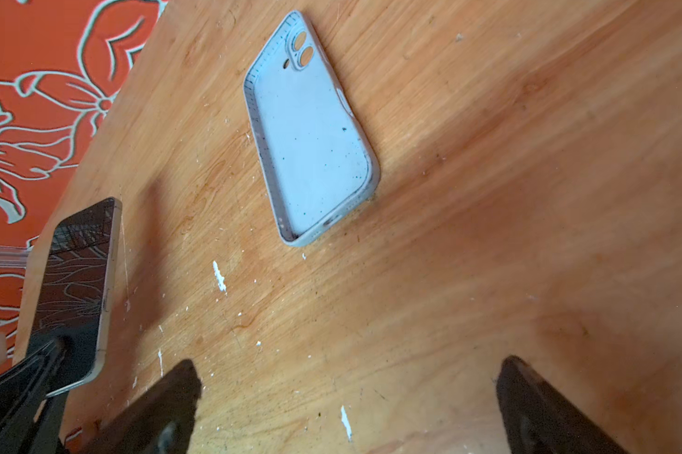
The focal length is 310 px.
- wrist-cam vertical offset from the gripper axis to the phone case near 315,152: Up by 23 millimeters
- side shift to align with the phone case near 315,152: Left by 19 millimeters
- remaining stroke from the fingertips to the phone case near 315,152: 124 millimeters
